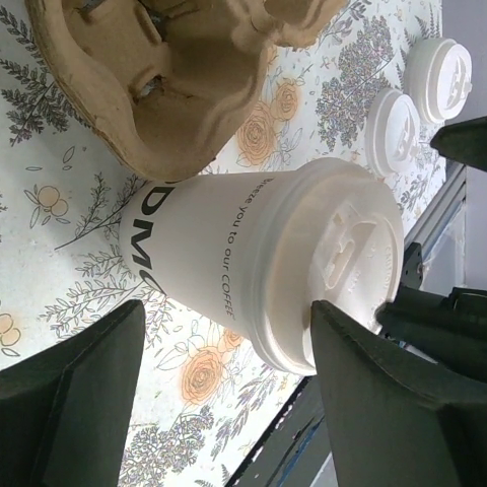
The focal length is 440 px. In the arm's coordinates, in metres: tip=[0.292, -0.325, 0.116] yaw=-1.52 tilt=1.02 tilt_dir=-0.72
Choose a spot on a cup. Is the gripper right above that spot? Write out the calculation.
Cup: at (253, 244)
Where the gripper would land: (74, 256)
Error right in the picture ≈ 0.012 m
Error up in the picture ≈ 0.018 m
Picture right, in the arm's axes = (cos(yaw), sin(yaw)) = (cos(-1.52), sin(-1.52)) = (0.051, -0.999)
Picture up, in the arm's axes = (-sin(yaw), cos(yaw)) = (0.999, 0.051)
Move = error right × picture right + error up × picture up = 0.012 × (0.051, -0.999) + 0.018 × (0.999, 0.051) = (0.019, -0.011) m
Target = tip + move = (0.292, -0.325) + (0.019, -0.011) = (0.311, -0.336) m
Length of the move = √(0.019² + (-0.011)²) = 0.022 m
Lined up (within 0.02 m)? 0.022 ≥ 0.02, so no
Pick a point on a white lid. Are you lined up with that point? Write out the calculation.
White lid: at (393, 126)
Where the gripper would land: (74, 256)
Error right in the picture ≈ 0.334 m
Error up in the picture ≈ 0.077 m
Picture right, in the arm's axes = (cos(yaw), sin(yaw)) = (cos(-1.52), sin(-1.52)) = (0.051, -0.999)
Picture up, in the arm's axes = (-sin(yaw), cos(yaw)) = (0.999, 0.051)
Move = error right × picture right + error up × picture up = 0.334 × (0.051, -0.999) + 0.077 × (0.999, 0.051) = (0.094, -0.330) m
Target = tip + move = (0.292, -0.325) + (0.094, -0.330) = (0.386, -0.655) m
Length of the move = √(0.094² + (-0.330)²) = 0.343 m
Lined up (within 0.02 m)? 0.343 ≥ 0.02, so no
